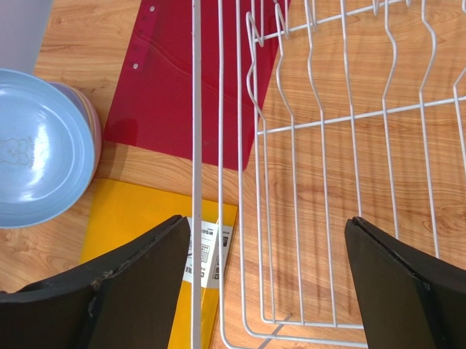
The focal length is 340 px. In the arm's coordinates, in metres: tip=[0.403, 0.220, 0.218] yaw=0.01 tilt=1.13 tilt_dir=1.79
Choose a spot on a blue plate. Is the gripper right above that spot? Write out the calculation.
Blue plate: at (13, 127)
Where the gripper would land: (350, 239)
Error right in the picture: about -0.401 m
Error up in the picture: about 0.148 m
Picture right, in the arm's axes = (cos(yaw), sin(yaw)) = (cos(0.01), sin(0.01)) = (1.000, 0.010)
Picture up, in the arm's axes = (-sin(yaw), cos(yaw)) = (-0.010, 1.000)
Move = error right * picture right + error up * picture up = -0.401 * (1.000, 0.010) + 0.148 * (-0.010, 1.000) = (-0.402, 0.144) m
Goal = tip + move = (0.403, 0.220) + (-0.402, 0.144) = (0.001, 0.364) m
Distance to move = sqrt((-0.402)^2 + 0.144^2) = 0.427 m
Lined up (within 0.02 m)? 0.427 >= 0.02, so no
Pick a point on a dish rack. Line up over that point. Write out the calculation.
Dish rack: at (442, 145)
Where the gripper would land: (350, 239)
Error right in the picture: about 0.089 m
Error up in the picture: about 0.082 m
Picture right, in the arm's axes = (cos(yaw), sin(yaw)) = (cos(0.01), sin(0.01)) = (1.000, 0.010)
Picture up, in the arm's axes = (-sin(yaw), cos(yaw)) = (-0.010, 1.000)
Move = error right * picture right + error up * picture up = 0.089 * (1.000, 0.010) + 0.082 * (-0.010, 1.000) = (0.088, 0.083) m
Goal = tip + move = (0.403, 0.220) + (0.088, 0.083) = (0.491, 0.303) m
Distance to move = sqrt(0.088^2 + 0.083^2) = 0.121 m
Lined up already (within 0.02 m)? 0.121 >= 0.02, so no
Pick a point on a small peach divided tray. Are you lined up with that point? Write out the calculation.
Small peach divided tray: at (75, 96)
Where the gripper would land: (350, 239)
Error right in the picture: about -0.340 m
Error up in the picture: about 0.195 m
Picture right, in the arm's axes = (cos(yaw), sin(yaw)) = (cos(0.01), sin(0.01)) = (1.000, 0.010)
Picture up, in the arm's axes = (-sin(yaw), cos(yaw)) = (-0.010, 1.000)
Move = error right * picture right + error up * picture up = -0.340 * (1.000, 0.010) + 0.195 * (-0.010, 1.000) = (-0.342, 0.192) m
Goal = tip + move = (0.403, 0.220) + (-0.342, 0.192) = (0.061, 0.412) m
Distance to move = sqrt((-0.342)^2 + 0.192^2) = 0.392 m
Lined up (within 0.02 m)? 0.392 >= 0.02, so no
